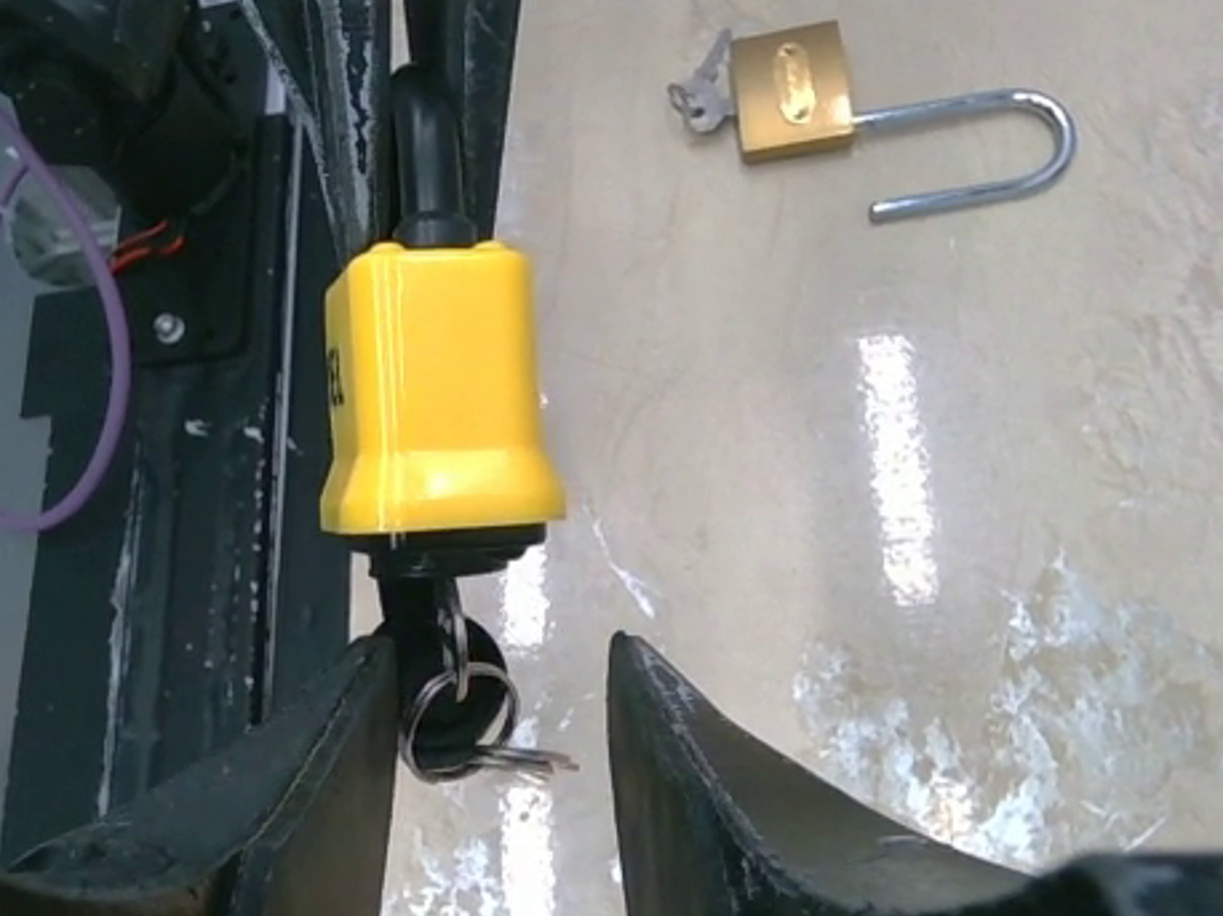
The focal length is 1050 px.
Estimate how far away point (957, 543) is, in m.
0.376
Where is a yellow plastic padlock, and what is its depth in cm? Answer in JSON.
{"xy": [431, 327], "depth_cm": 12.3}
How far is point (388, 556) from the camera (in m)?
0.128
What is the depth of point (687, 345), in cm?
42.5
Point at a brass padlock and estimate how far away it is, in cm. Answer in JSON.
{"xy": [789, 102], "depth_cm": 42.8}
